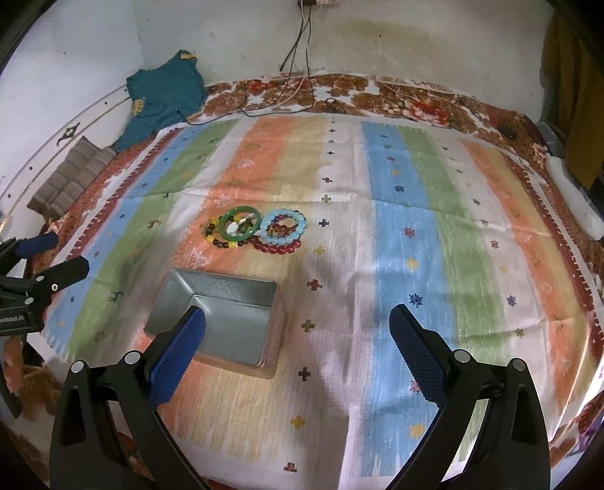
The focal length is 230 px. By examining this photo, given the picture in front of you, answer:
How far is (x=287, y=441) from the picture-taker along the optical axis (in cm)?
17.2

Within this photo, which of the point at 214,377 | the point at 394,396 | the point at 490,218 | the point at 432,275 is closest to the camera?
the point at 394,396

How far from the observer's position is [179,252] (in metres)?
0.339

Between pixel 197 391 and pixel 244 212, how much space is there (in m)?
0.293

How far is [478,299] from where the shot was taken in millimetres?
266

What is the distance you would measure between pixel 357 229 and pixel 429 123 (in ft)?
1.965

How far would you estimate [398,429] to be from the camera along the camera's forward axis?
0.174 metres

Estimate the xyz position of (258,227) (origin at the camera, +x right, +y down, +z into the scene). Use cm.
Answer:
(-6.8, -3.0, 36.9)

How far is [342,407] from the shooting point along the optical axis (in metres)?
0.191

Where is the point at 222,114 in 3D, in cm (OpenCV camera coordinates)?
(-29.0, -48.7, 71.9)

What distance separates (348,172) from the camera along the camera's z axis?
447 mm

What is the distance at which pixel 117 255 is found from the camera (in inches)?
13.60

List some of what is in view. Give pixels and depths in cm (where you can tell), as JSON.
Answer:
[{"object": "striped cloth", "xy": [434, 226], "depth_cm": 35.1}, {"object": "empty grey metal tin", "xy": [219, 320], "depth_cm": 27.3}, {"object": "yellow-and-brown bead bracelet", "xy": [222, 243]}, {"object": "dark red bead bracelet", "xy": [279, 247]}, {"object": "light blue bead bracelet", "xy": [282, 226]}, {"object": "teal garment", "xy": [162, 94], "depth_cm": 72.8}]

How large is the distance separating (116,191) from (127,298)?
40.7cm

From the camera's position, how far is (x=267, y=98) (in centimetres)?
74.5

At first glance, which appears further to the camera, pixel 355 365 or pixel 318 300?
pixel 318 300

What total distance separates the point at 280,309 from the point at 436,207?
13.45 inches

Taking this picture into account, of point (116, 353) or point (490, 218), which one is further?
point (490, 218)
